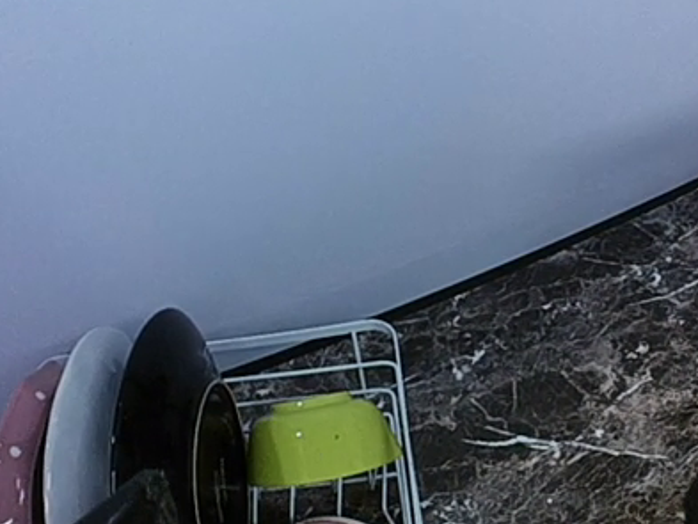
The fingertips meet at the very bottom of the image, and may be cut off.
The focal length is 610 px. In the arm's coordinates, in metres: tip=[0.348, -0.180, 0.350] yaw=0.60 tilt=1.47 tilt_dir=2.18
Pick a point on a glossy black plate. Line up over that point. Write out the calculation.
Glossy black plate: pixel (164, 428)
Spot straight below the gripper: below the picture
Offset right in the picture ≈ -0.143 m
Offset up in the picture ≈ 0.119 m
Picture right, in the arm's axes = (cos(yaw), sin(yaw)) = (cos(0.60), sin(0.60)) = (0.825, 0.565)
Picture up, in the arm's axes = (-sin(yaw), cos(yaw)) = (-0.565, 0.825)
Move = offset right × picture right + offset up × picture up = -0.143 × (0.825, 0.565) + 0.119 × (-0.565, 0.825) = (-0.185, 0.017) m
Goal = tip + move = (0.348, -0.180) + (-0.185, 0.017) = (0.163, -0.163) m
Distance to move = √((-0.185)² + 0.017²) = 0.186 m
Lined up before the move (within 0.02 m)? 0.186 ≥ 0.02, so no
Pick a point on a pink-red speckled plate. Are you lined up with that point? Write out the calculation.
Pink-red speckled plate: pixel (15, 464)
Spot straight below the gripper: below the picture
Offset right in the picture ≈ -0.244 m
Offset up in the picture ≈ 0.098 m
Picture right, in the arm's axes = (cos(yaw), sin(yaw)) = (cos(0.60), sin(0.60)) = (0.825, 0.565)
Picture up, in the arm's axes = (-sin(yaw), cos(yaw)) = (-0.565, 0.825)
Move = offset right × picture right + offset up × picture up = -0.244 × (0.825, 0.565) + 0.098 × (-0.565, 0.825) = (-0.257, -0.057) m
Goal = tip + move = (0.348, -0.180) + (-0.257, -0.057) = (0.091, -0.237) m
Distance to move = √((-0.257)² + (-0.057)²) = 0.263 m
Lined up (within 0.02 m)? 0.263 ≥ 0.02, so no
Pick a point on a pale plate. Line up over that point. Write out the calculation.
Pale plate: pixel (87, 418)
Spot straight below the gripper: below the picture
Offset right in the picture ≈ -0.193 m
Offset up in the picture ≈ 0.124 m
Picture right, in the arm's axes = (cos(yaw), sin(yaw)) = (cos(0.60), sin(0.60)) = (0.825, 0.565)
Picture up, in the arm's axes = (-sin(yaw), cos(yaw)) = (-0.565, 0.825)
Move = offset right × picture right + offset up × picture up = -0.193 × (0.825, 0.565) + 0.124 × (-0.565, 0.825) = (-0.229, -0.007) m
Goal = tip + move = (0.348, -0.180) + (-0.229, -0.007) = (0.119, -0.187) m
Distance to move = √((-0.229)² + (-0.007)²) = 0.229 m
Lined up before the move (within 0.02 m)? 0.229 ≥ 0.02, so no
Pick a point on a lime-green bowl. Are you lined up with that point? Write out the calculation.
Lime-green bowl: pixel (324, 437)
Spot straight below the gripper: below the picture
Offset right in the picture ≈ -0.084 m
Offset up in the picture ≈ 0.180 m
Picture right, in the arm's axes = (cos(yaw), sin(yaw)) = (cos(0.60), sin(0.60)) = (0.825, 0.565)
Picture up, in the arm's axes = (-sin(yaw), cos(yaw)) = (-0.565, 0.825)
Move = offset right × picture right + offset up × picture up = -0.084 × (0.825, 0.565) + 0.180 × (-0.565, 0.825) = (-0.171, 0.101) m
Goal = tip + move = (0.348, -0.180) + (-0.171, 0.101) = (0.177, -0.079) m
Distance to move = √((-0.171)² + 0.101²) = 0.199 m
Lined up (within 0.02 m)? 0.199 ≥ 0.02, so no
